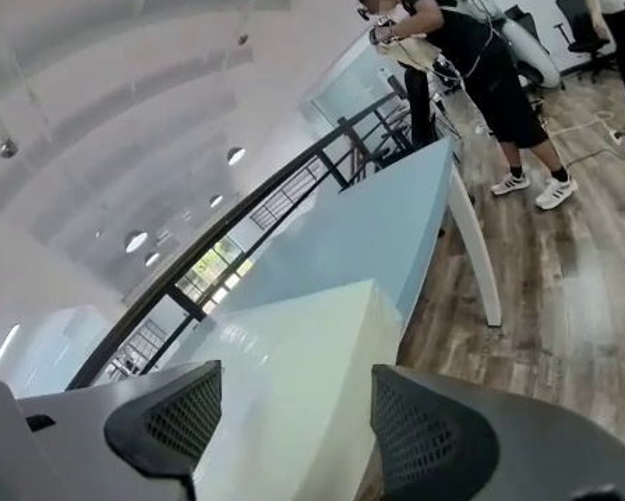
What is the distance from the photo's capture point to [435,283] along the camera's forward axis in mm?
1145

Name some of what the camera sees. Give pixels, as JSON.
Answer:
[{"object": "office chair", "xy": [575, 7]}]

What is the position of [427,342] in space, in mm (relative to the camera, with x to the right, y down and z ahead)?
(556, 432, 899)

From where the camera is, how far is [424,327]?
0.977 meters

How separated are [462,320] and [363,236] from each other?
82.8 cm

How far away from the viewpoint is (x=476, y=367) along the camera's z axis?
652 mm

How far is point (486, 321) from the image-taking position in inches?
30.05

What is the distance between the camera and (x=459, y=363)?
2.344ft

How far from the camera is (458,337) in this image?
81.0 cm

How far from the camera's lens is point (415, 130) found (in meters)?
1.097

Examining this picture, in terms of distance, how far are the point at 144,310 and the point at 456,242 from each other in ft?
5.919

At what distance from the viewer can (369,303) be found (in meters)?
0.163

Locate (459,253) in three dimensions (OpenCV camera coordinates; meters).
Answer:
(0.914, 0.010, 1.182)
